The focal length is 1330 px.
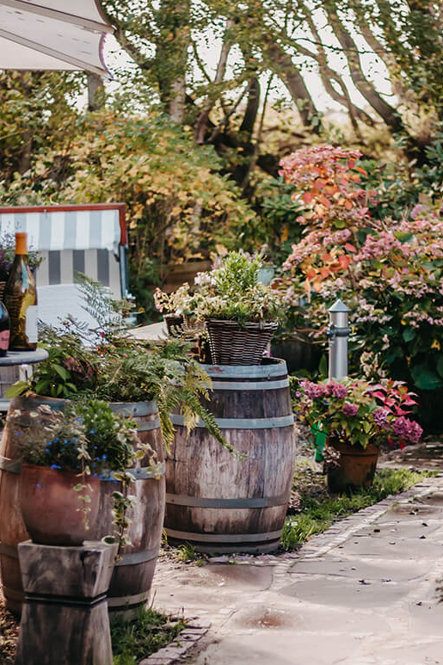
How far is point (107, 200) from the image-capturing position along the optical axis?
37.1ft

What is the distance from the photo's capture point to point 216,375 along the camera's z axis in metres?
5.68

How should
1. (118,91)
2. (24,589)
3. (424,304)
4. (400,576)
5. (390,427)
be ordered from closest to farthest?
(24,589), (400,576), (390,427), (424,304), (118,91)

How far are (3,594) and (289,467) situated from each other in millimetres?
1436

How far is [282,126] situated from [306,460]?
19.0 ft

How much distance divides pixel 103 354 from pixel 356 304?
14.0ft

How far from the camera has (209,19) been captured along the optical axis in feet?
40.8

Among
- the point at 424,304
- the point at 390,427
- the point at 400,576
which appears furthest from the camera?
the point at 424,304

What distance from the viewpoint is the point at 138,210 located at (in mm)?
11377

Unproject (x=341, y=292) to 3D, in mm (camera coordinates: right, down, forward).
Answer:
(814, -266, 8962)

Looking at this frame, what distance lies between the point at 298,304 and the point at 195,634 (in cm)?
486

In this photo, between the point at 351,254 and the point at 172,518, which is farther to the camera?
the point at 351,254

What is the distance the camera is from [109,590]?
4.60 m

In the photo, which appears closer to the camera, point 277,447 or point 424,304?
point 277,447

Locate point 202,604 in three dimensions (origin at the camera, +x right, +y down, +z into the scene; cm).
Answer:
(-7, 103, 502)

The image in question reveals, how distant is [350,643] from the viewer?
4.47 m

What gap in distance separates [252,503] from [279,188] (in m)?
5.84

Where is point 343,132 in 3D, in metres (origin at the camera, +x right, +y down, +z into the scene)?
(1.22, -1.98, 13.28)

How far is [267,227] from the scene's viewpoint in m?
11.3

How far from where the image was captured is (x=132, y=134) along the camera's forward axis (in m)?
11.3

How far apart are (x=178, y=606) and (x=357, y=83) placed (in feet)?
29.4

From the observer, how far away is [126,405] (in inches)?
180

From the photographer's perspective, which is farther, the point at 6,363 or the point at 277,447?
the point at 277,447
